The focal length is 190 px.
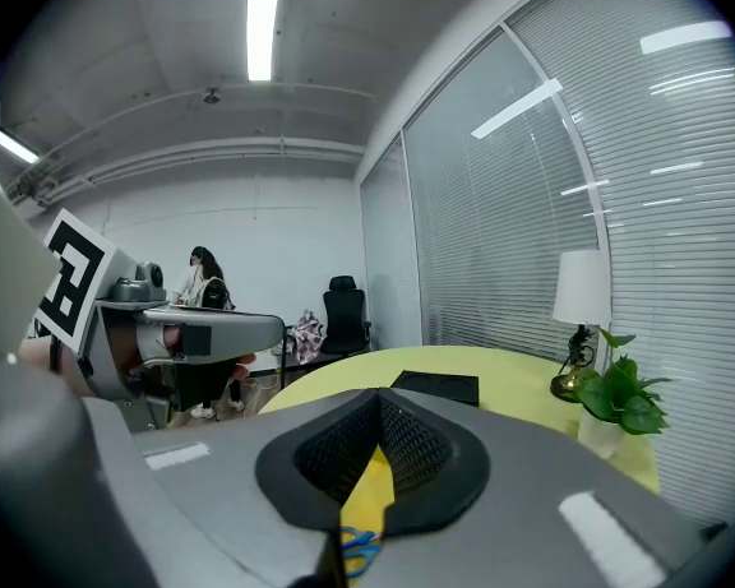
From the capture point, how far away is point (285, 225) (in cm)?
228.3

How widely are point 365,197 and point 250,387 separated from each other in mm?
2631

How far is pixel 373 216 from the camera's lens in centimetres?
204.8

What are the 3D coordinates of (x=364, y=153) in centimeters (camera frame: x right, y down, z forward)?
(-5.9, -175.4, 209.1)

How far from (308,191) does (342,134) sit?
1.019m

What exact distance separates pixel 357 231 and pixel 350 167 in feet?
3.358

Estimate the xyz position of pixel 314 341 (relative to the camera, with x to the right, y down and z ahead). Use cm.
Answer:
(-57.4, 51.0, 203.0)

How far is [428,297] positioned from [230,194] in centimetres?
266.1

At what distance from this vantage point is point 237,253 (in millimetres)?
2109

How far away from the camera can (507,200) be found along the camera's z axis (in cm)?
68.2

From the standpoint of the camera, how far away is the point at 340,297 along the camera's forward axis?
2337 mm

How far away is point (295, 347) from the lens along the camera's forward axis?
1.967 m

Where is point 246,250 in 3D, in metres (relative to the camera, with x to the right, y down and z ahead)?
(-1.485, -0.524, 2.145)

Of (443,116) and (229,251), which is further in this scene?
(229,251)

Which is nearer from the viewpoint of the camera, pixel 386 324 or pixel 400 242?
pixel 400 242

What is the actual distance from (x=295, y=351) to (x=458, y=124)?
2.350m

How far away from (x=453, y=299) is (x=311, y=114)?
9.180ft

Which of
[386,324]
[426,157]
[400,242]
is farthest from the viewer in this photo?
[386,324]

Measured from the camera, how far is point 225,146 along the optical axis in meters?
1.556

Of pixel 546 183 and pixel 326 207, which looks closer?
pixel 546 183

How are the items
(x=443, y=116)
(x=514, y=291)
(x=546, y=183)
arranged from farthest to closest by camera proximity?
(x=443, y=116), (x=514, y=291), (x=546, y=183)

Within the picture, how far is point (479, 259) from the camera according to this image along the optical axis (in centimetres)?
87.8

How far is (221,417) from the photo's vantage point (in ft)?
4.325
